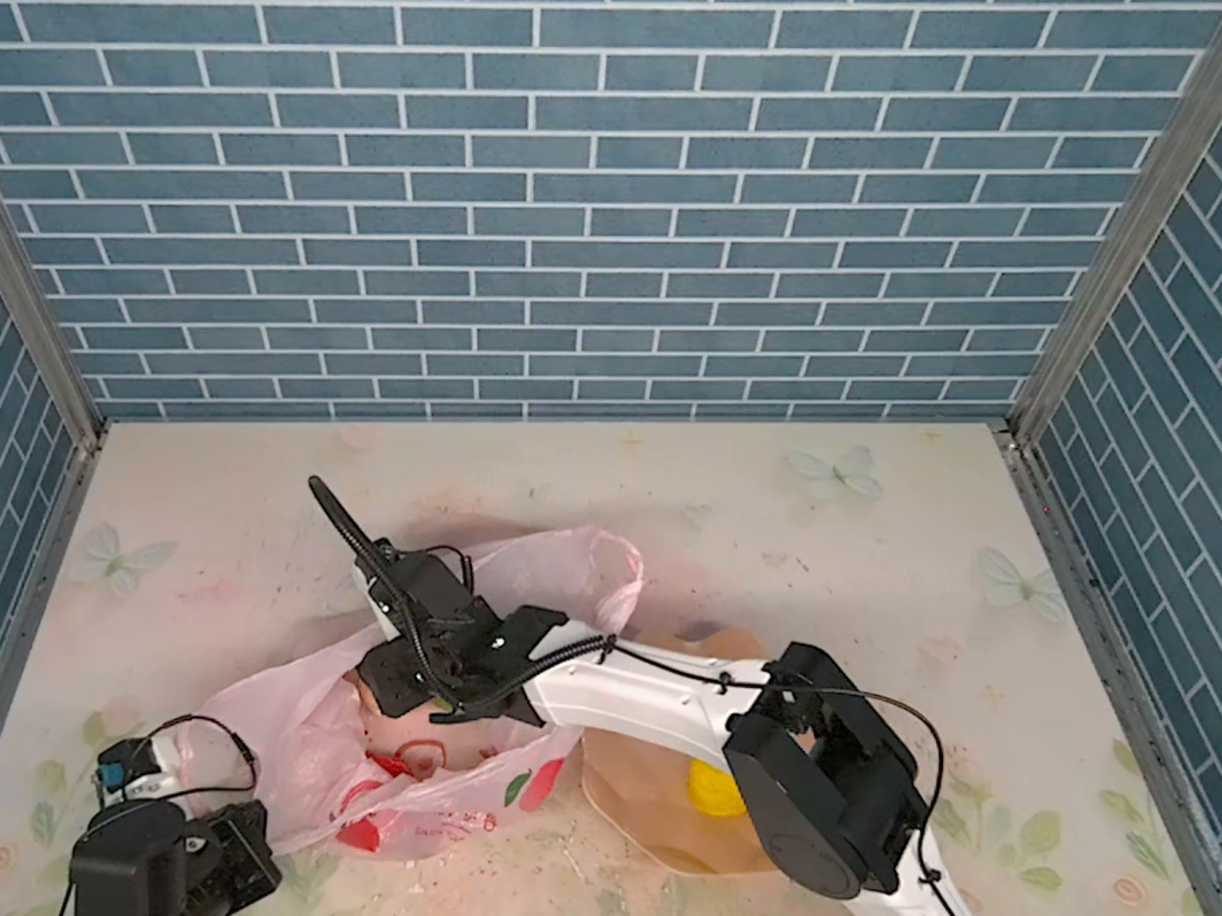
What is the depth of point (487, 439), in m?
1.24
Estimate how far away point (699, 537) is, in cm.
112.8
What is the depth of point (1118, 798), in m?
0.93
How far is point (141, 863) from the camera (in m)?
0.58
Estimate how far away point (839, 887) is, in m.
0.57
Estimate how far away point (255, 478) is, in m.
1.19
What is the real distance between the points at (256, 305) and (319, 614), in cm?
36.5
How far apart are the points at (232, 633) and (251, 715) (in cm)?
25.0
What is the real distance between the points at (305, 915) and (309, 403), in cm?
63.4
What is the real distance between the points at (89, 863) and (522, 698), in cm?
29.4
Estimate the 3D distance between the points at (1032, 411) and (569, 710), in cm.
86.9
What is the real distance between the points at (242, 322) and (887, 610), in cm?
79.9
